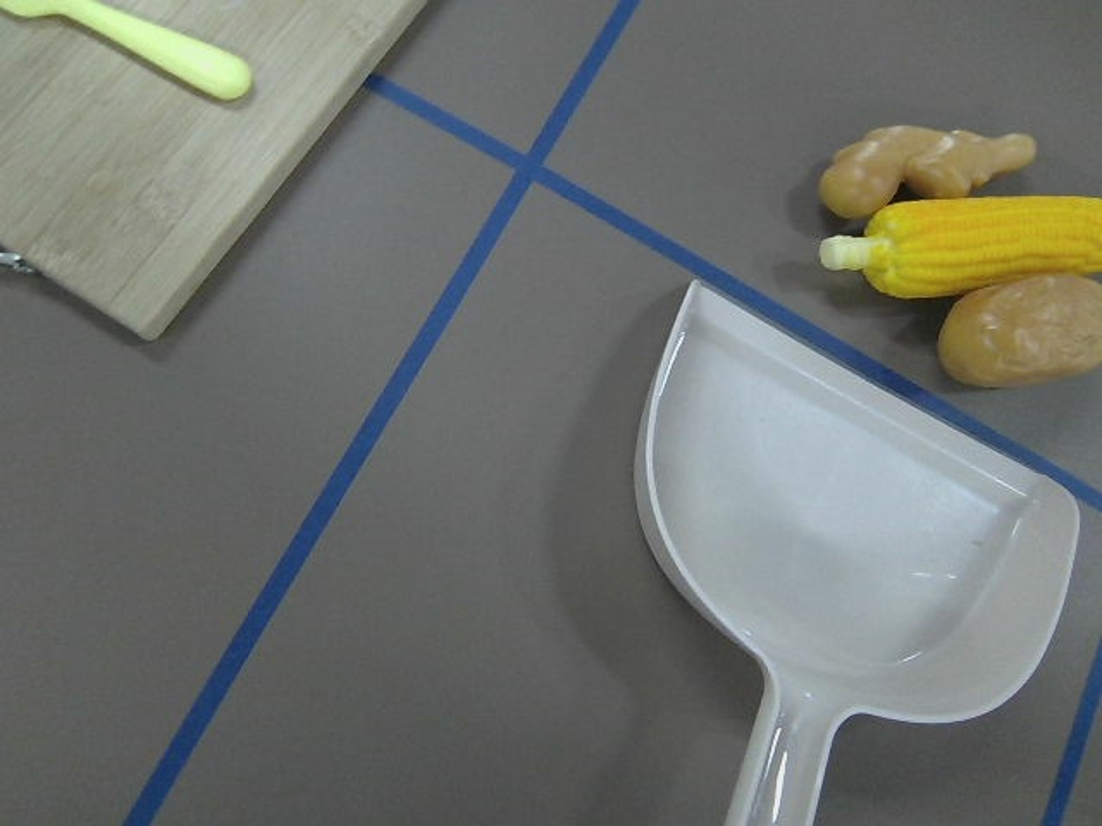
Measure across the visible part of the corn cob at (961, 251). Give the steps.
True size ~ 4.8 cm
Edge pixels: (959, 198), (964, 291)
Apparent size = sqrt((964 - 959)**2 + (291 - 198)**2) = 93 px
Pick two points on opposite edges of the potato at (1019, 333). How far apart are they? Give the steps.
True size ~ 5.2 cm
Edge pixels: (1019, 281), (1019, 384)
Apparent size = 384 - 281 = 103 px
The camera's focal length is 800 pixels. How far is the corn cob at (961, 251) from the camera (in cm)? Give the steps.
Distance = focal length * true size / apparent size = 800 * 4.8 / 93 = 41.3 cm
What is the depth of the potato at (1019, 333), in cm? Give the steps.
Distance = focal length * true size / apparent size = 800 * 5.2 / 103 = 40.4 cm
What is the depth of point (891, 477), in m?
0.423
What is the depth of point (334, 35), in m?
0.404
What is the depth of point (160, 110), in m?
0.383
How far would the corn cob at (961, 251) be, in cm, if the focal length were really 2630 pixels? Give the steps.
Distance = focal length * true size / apparent size = 2630 * 4.8 / 93 = 135.7 cm
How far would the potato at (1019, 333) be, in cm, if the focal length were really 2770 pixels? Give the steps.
Distance = focal length * true size / apparent size = 2770 * 5.2 / 103 = 139.8 cm
